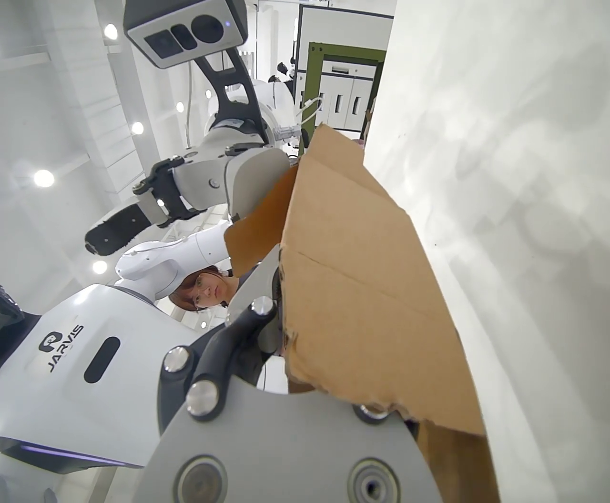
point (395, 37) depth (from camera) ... 38.5 cm
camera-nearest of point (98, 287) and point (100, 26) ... point (98, 287)
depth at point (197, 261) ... 51.8 cm
